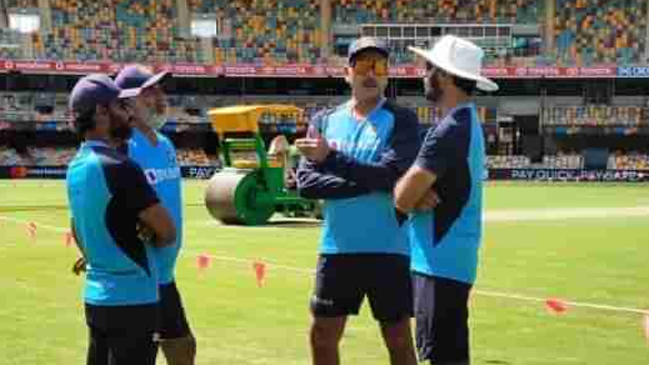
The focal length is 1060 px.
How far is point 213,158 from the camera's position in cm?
6616

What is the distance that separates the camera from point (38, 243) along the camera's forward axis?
61.0 ft

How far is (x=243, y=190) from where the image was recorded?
2337 centimetres

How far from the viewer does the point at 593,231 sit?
2213 cm

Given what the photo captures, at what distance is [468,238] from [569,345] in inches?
179

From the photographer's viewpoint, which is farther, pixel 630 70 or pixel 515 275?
pixel 630 70

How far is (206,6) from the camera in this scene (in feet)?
224

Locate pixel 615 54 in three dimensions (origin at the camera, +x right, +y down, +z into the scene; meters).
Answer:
(18.13, -7.98, 65.25)

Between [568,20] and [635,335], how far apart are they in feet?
195

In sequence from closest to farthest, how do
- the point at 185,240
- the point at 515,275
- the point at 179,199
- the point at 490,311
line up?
the point at 179,199 → the point at 490,311 → the point at 515,275 → the point at 185,240

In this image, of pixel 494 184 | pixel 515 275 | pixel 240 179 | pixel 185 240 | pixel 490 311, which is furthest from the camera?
pixel 494 184

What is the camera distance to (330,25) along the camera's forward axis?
68557 mm

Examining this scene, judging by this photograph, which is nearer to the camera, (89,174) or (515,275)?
(89,174)

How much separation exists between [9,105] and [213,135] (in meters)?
12.5

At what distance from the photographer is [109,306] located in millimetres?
4882

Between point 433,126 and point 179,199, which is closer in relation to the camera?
point 433,126

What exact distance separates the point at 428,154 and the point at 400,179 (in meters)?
0.65

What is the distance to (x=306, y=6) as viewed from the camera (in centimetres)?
6879

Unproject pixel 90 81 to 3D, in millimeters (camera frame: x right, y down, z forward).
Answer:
(-1103, -475, 5014)

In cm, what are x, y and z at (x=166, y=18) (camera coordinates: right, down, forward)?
(-1002, -1047, 6753)

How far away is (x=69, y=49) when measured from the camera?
213 ft

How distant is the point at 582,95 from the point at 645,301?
55450 mm

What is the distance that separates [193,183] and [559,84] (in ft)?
86.7
